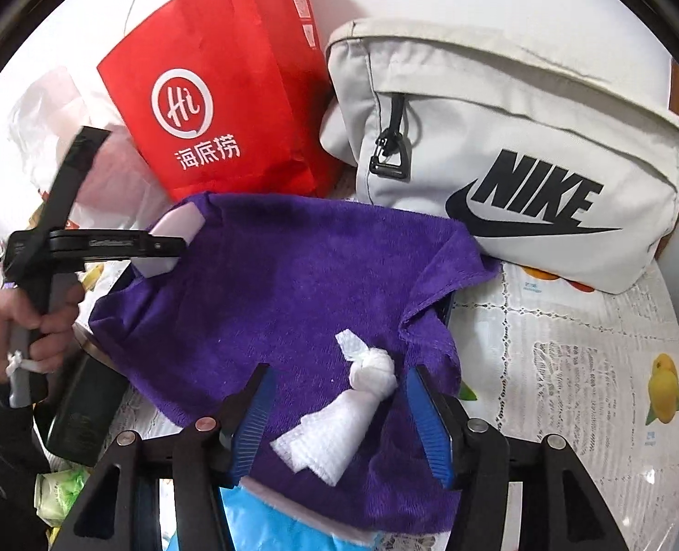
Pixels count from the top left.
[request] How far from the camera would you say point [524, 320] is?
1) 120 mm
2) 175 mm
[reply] 2
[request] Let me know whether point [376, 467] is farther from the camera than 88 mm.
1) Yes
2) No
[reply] 1
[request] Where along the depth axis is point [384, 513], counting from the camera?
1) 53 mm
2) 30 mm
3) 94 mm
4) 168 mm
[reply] 3
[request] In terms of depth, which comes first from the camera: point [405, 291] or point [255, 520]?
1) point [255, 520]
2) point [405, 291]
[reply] 1
